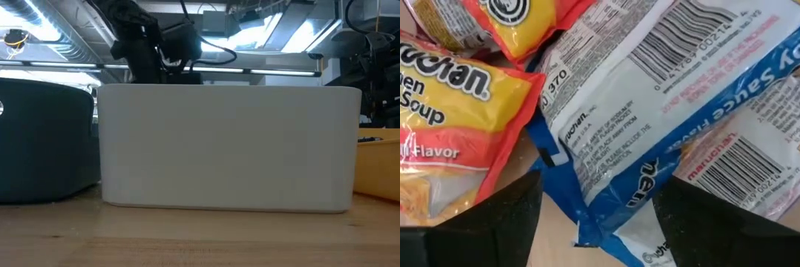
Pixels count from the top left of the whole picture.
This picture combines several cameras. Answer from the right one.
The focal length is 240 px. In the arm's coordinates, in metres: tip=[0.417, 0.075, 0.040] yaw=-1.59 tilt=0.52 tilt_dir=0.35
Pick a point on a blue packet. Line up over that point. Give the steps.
Blue packet: at (593, 207)
Where the gripper would land: (595, 177)
Gap right in the picture ≈ 0.000 m
Gap up in the picture ≈ -0.012 m
Picture right, in the arm's axes = (cos(yaw), sin(yaw)) = (cos(-1.59), sin(-1.59)) = (-0.019, -1.000)
Picture up, in the arm's axes = (-sin(yaw), cos(yaw)) = (1.000, -0.019)
Move = gap right * picture right + gap up * picture up = 0.000 * (-0.019, -1.000) + (-0.012) * (1.000, -0.019) = (-0.012, 0.000) m
Goal = tip + move = (0.417, 0.075) + (-0.012, 0.000) = (0.405, 0.075) m
Distance to move = sqrt((-0.012)^2 + 0.000^2) = 0.012 m
Lined up before the move (within 0.02 m)? 0.012 < 0.02, so yes
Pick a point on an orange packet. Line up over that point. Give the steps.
Orange packet: at (416, 126)
Where the gripper would land: (595, 177)
Gap right in the picture ≈ -0.095 m
Gap up in the picture ≈ 0.026 m
Picture right, in the arm's axes = (cos(yaw), sin(yaw)) = (cos(-1.59), sin(-1.59)) = (-0.019, -1.000)
Picture up, in the arm's axes = (-sin(yaw), cos(yaw)) = (1.000, -0.019)
Move = gap right * picture right + gap up * picture up = -0.095 * (-0.019, -1.000) + 0.026 * (1.000, -0.019) = (0.028, 0.095) m
Goal = tip + move = (0.417, 0.075) + (0.028, 0.095) = (0.445, 0.170) m
Distance to move = sqrt(0.028^2 + 0.095^2) = 0.099 m
Lined up before the move (within 0.02 m)? 0.099 >= 0.02, so no
